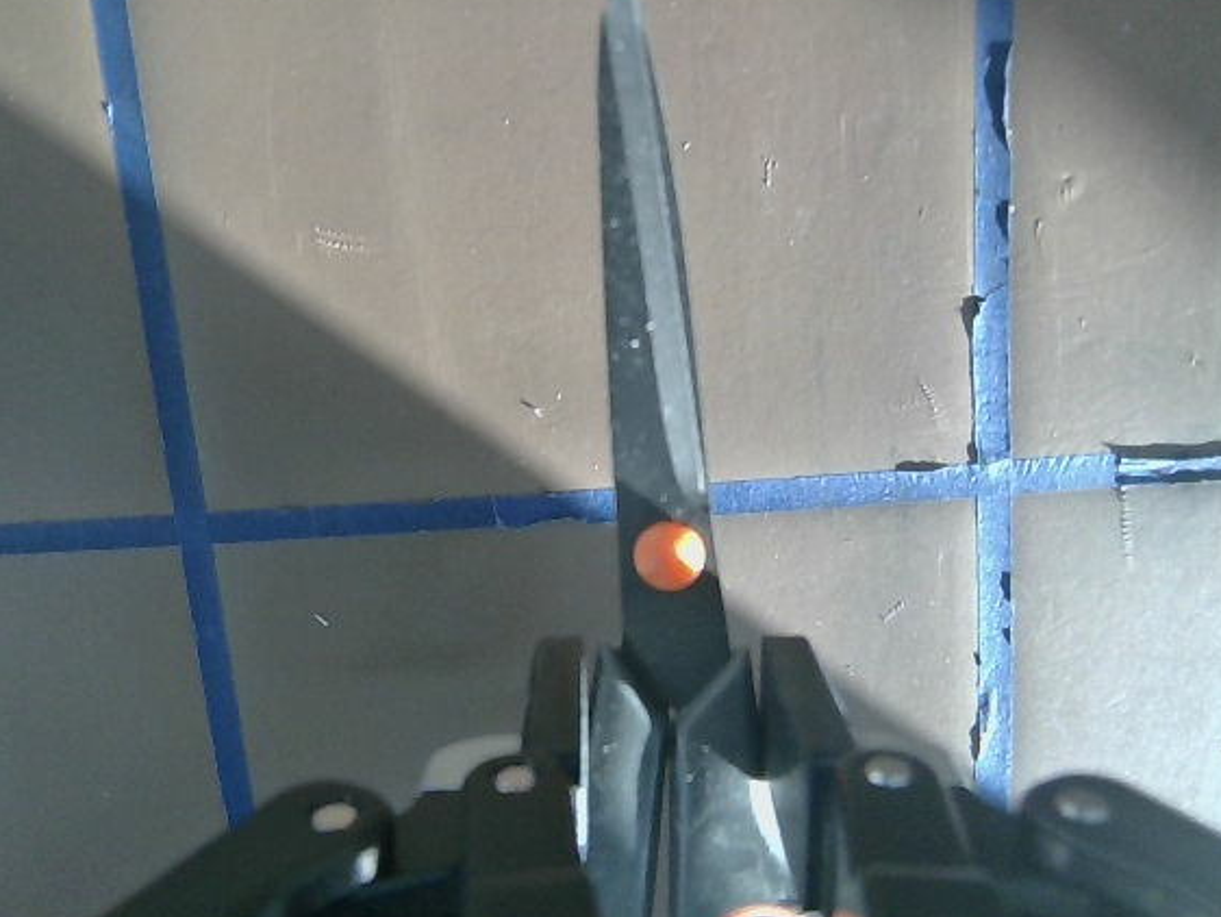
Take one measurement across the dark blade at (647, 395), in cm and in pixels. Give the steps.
Real size: about 9.9 cm
Endpoints: (604, 14), (682, 703)
Apparent size = sqrt((682 - 604)^2 + (703 - 14)^2) = 693 px
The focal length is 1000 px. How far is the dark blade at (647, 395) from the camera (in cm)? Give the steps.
Depth = focal length * real size / apparent size = 1000 * 9.9 / 693 = 14.3 cm
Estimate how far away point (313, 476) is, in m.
0.28
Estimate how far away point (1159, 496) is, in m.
0.28
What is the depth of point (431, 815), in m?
0.11
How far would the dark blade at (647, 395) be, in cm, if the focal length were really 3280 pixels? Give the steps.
Depth = focal length * real size / apparent size = 3280 * 9.9 / 693 = 46.9 cm
